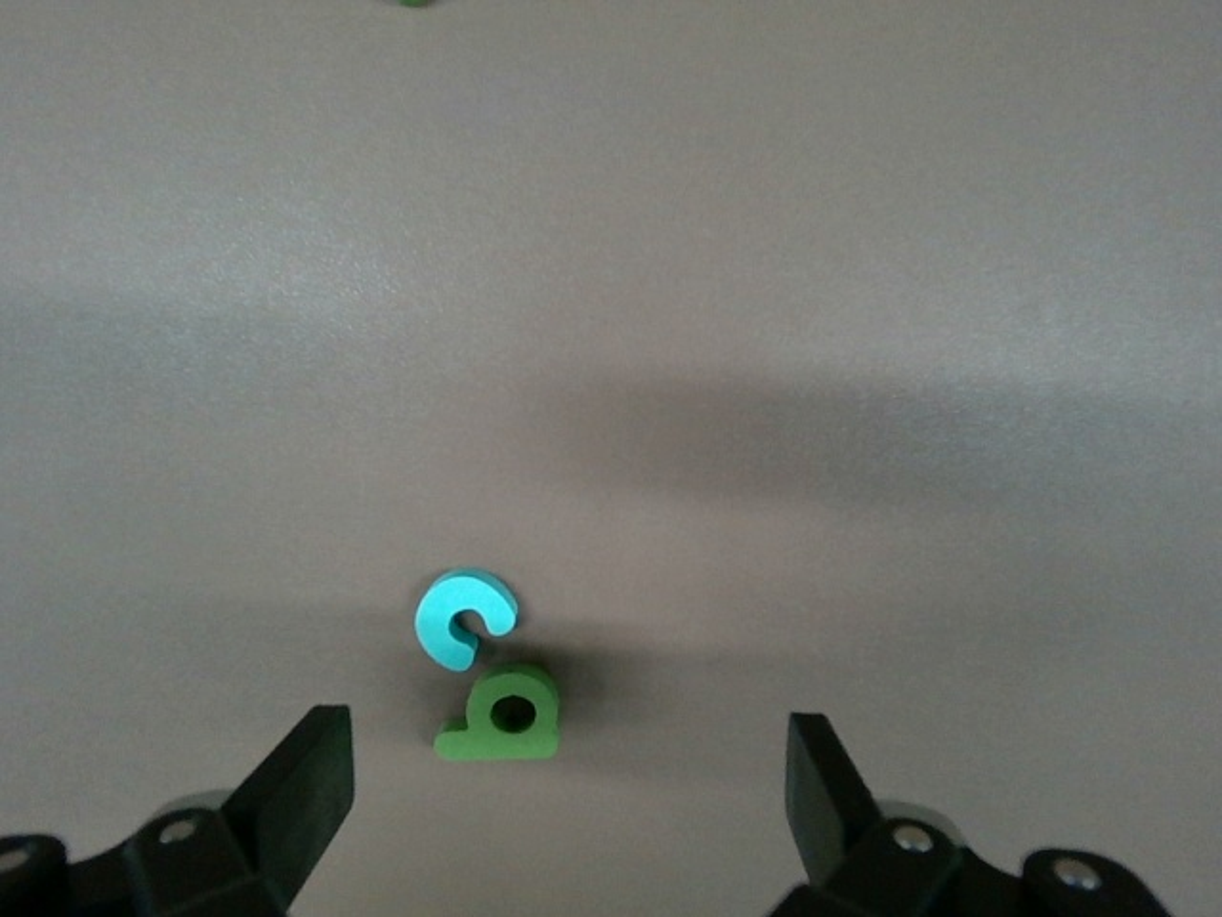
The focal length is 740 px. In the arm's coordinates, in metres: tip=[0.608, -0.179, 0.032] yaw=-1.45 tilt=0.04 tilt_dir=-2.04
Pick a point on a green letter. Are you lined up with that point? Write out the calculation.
Green letter: pixel (505, 715)
Where the gripper would land: (574, 681)
Offset right in the picture ≈ -0.019 m
Offset up in the picture ≈ -0.009 m
Picture right, in the arm's axes = (cos(yaw), sin(yaw)) = (cos(-1.45), sin(-1.45)) = (0.121, -0.993)
Picture up, in the arm's axes = (-sin(yaw), cos(yaw)) = (0.993, 0.121)
Move = offset right · picture right + offset up · picture up = -0.019 · (0.121, -0.993) + (-0.009) · (0.993, 0.121) = (-0.011, 0.018) m
Target = tip + move = (0.608, -0.179) + (-0.011, 0.018) = (0.597, -0.161) m
Distance to move = √((-0.011)² + 0.018²) = 0.021 m
Lined up (within 0.02 m)? 0.021 ≥ 0.02, so no
